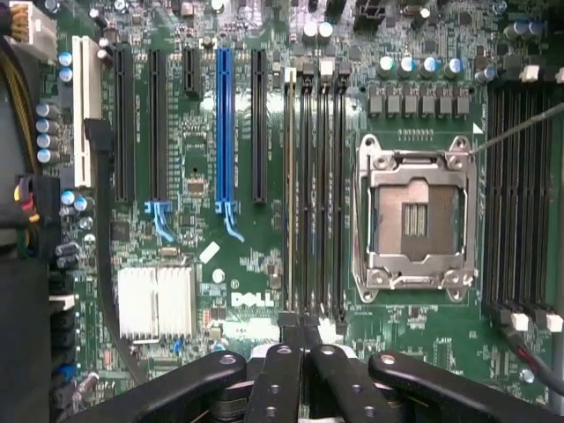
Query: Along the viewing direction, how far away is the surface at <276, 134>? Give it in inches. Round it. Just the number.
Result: 8
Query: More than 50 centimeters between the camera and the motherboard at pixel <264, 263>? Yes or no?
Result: No.
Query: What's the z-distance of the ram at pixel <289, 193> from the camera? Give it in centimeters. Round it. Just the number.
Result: 21
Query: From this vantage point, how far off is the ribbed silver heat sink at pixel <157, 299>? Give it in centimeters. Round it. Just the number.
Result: 21
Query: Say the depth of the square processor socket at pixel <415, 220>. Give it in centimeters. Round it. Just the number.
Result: 21
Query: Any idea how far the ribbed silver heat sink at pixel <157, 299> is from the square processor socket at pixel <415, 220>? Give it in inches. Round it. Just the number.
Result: 6
